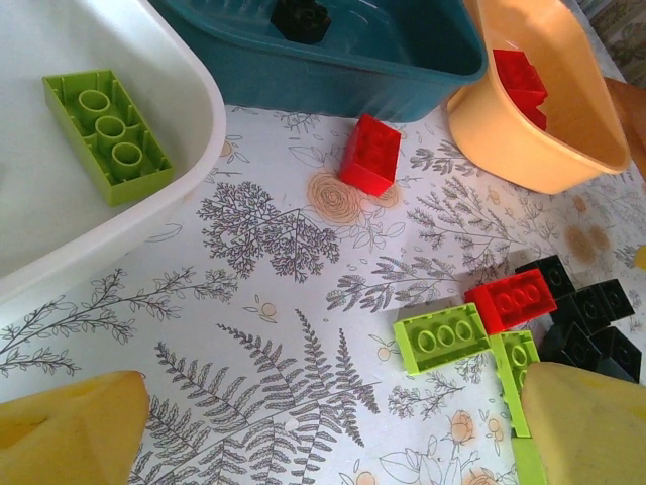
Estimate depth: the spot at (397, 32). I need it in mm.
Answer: 362 mm.
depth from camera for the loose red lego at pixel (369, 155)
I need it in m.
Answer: 0.26 m.
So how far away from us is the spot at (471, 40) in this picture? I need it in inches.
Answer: 12 in.
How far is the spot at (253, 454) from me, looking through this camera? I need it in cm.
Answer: 18 cm.
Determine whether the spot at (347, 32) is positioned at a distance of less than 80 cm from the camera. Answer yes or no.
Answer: Yes.
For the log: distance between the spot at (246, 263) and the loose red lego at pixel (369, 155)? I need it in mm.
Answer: 110 mm.
